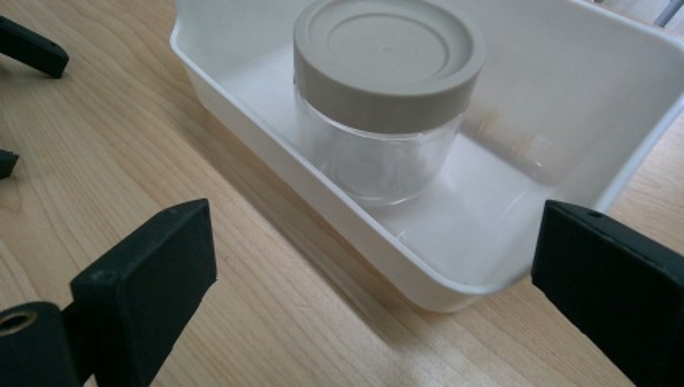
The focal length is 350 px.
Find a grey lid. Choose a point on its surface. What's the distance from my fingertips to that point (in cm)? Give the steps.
Where the fingertips would meet: pixel (369, 213), depth ≈ 11.2 cm
Grey lid: pixel (391, 54), depth ≈ 14.5 cm
Forward = object depth - fingertip depth = 14.5 - 11.2 = 3.3 cm
Right of the fingertips ≈ 1.2 cm
Down from the fingertips ≈ -6.4 cm
Total distance = √(forward² + right² + down²) = √(3.3² + 1.2² + (-6.4)²) = 7.3 cm
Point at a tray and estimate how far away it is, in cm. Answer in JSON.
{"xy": [578, 102], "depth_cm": 18.5}
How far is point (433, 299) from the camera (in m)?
0.14
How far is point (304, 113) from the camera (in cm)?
15.4
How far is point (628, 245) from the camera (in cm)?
6.8
